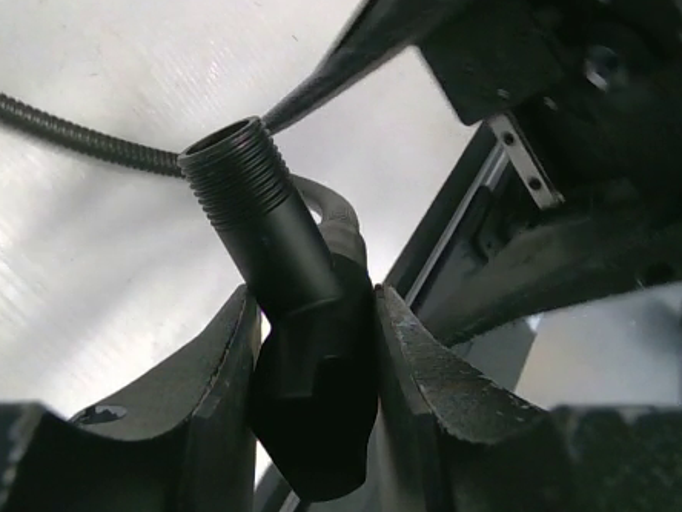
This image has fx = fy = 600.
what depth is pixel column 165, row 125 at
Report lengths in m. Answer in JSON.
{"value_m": 0.334}
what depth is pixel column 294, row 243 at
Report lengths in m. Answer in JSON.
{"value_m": 0.131}
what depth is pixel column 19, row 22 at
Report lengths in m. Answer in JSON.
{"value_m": 0.286}
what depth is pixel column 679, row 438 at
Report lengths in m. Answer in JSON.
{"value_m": 0.034}
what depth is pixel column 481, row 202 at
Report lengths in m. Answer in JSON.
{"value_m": 0.517}
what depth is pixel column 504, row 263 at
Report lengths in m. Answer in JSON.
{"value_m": 0.192}
